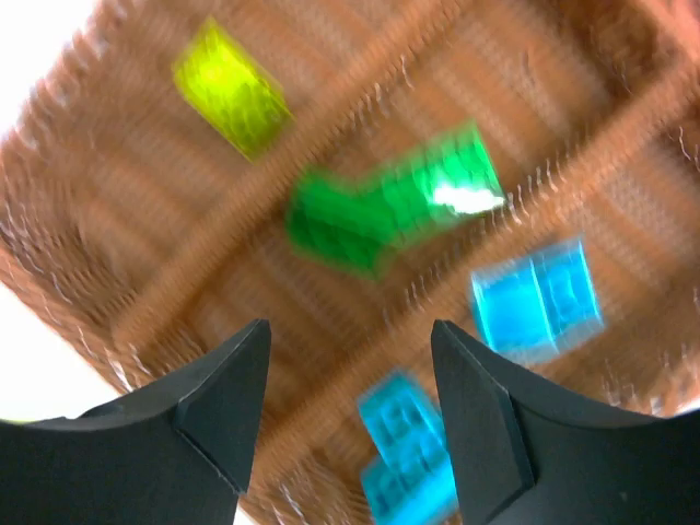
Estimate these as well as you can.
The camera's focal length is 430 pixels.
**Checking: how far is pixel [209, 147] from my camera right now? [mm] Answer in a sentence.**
From where the picture was taken, pixel [209, 147] is about 229mm away.

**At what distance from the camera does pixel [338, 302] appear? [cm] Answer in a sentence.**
In camera coordinates, pixel [338, 302] has a depth of 23.7cm.

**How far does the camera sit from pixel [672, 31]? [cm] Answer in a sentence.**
Along the camera's viewing axis, pixel [672, 31] is 15.7cm out.

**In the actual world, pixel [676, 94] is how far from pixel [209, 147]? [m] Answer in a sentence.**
The actual distance between pixel [676, 94] and pixel [209, 147] is close to 0.210m.

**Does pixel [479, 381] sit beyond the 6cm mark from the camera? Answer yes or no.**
Yes

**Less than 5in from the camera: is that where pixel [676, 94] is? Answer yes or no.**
No

